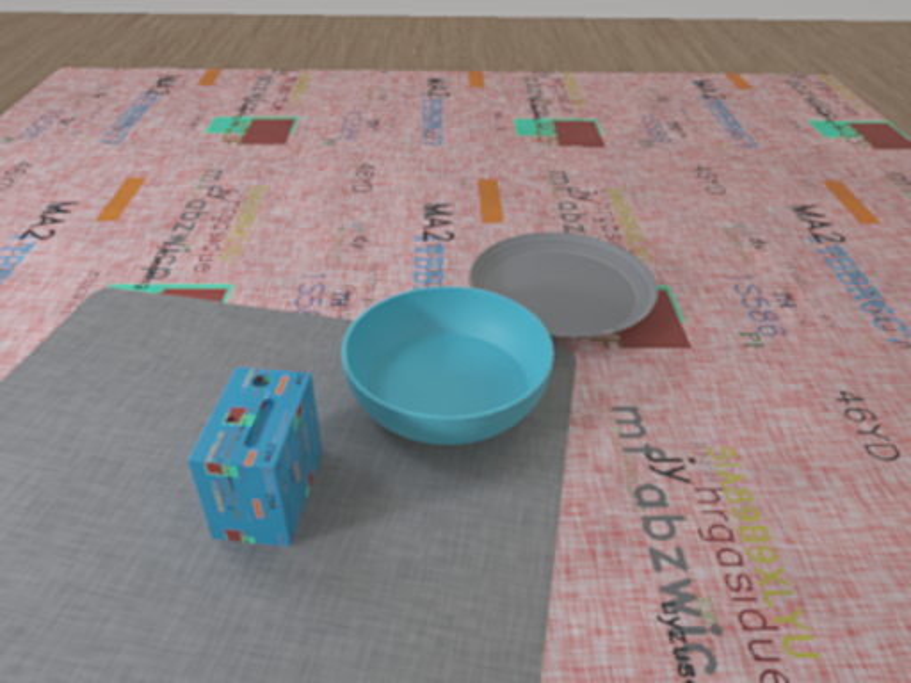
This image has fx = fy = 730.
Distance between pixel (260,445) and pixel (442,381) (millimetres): 172
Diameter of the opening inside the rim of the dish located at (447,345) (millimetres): 144
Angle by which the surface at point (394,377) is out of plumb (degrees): 90
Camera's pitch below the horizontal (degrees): 39
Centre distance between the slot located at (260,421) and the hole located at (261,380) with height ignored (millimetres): 36
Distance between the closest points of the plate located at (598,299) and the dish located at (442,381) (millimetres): 9
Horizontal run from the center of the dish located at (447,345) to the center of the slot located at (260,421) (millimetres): 150
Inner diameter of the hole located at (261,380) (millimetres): 12
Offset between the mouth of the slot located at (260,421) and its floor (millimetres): 5
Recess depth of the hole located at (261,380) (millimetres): 7
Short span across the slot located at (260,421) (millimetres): 8
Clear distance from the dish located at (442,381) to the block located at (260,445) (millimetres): 30
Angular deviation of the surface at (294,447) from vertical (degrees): 0
